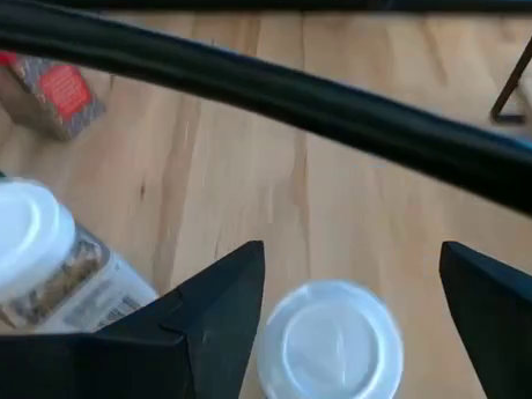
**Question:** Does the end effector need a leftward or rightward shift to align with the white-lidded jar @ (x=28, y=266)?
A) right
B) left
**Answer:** B

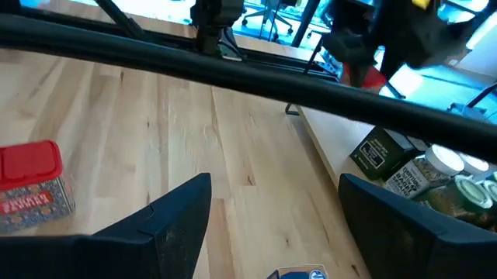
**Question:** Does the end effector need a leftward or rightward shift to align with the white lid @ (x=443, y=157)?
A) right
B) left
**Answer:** A

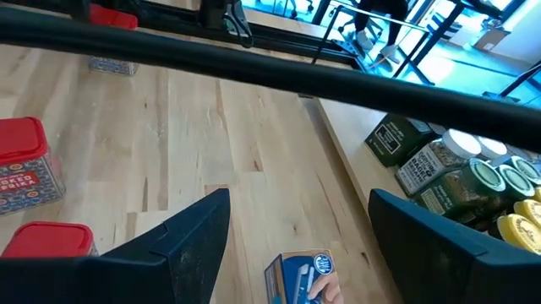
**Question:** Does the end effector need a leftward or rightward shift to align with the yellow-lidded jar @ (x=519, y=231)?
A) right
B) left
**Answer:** A

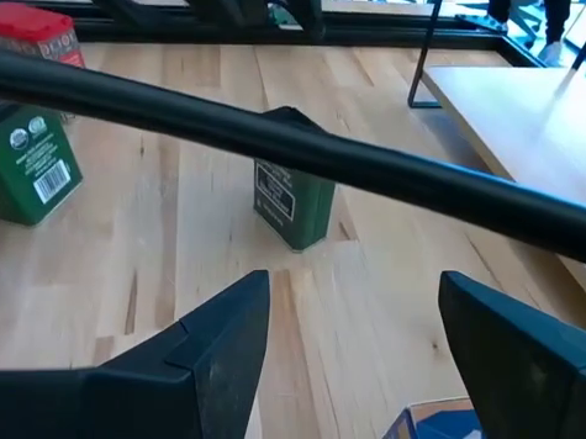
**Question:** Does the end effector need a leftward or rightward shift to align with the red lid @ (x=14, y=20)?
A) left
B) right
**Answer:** A

